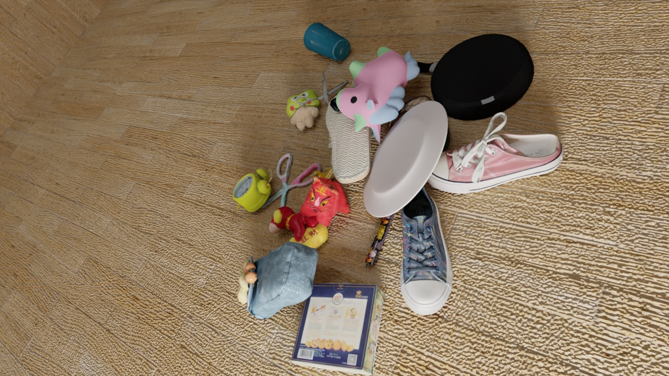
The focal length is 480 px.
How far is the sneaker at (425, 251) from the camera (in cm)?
80.7
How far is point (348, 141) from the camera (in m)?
1.027
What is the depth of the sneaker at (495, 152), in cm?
83.9
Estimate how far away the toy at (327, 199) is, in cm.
96.8
